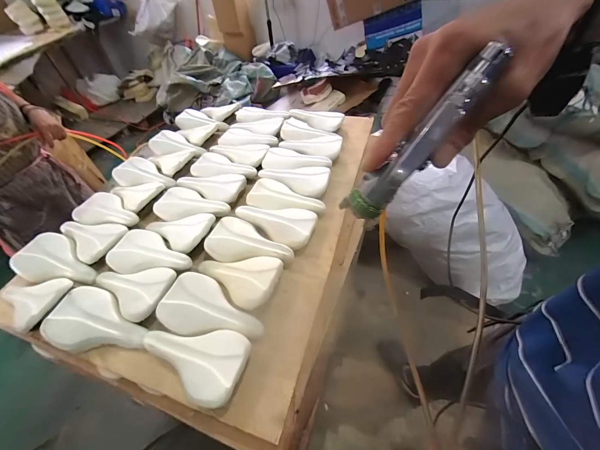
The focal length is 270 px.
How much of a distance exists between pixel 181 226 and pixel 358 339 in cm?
107.4

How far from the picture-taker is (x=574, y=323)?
327 millimetres

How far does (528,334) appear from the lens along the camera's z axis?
356mm

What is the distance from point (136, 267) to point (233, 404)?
0.400m

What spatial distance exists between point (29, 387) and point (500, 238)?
2.410 meters

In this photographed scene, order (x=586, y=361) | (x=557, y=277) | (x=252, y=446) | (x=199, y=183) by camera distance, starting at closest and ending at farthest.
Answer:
1. (x=586, y=361)
2. (x=252, y=446)
3. (x=199, y=183)
4. (x=557, y=277)

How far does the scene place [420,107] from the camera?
0.179 metres

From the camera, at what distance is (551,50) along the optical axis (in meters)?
0.167

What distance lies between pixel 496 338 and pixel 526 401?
0.200 m

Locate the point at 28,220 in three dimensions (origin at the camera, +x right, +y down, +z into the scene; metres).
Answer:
(-1.039, -0.016, 1.037)

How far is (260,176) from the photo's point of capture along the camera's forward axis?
2.848 feet

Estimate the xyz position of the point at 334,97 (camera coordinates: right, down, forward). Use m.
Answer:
(0.272, -0.995, 2.113)

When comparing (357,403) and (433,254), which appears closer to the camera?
(357,403)

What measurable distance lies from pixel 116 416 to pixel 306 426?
118.9 cm

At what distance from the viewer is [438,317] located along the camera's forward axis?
1.284 meters

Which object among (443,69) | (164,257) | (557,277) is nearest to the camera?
(443,69)

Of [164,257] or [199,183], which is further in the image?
[199,183]

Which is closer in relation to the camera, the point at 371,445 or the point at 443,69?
the point at 443,69

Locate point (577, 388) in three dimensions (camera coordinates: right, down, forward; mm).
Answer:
(315, 185, 307)

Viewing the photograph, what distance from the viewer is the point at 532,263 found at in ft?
4.949

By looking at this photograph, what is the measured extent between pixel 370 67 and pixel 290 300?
6.690ft

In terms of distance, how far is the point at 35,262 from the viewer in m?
0.700

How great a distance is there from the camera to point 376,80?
213.6cm
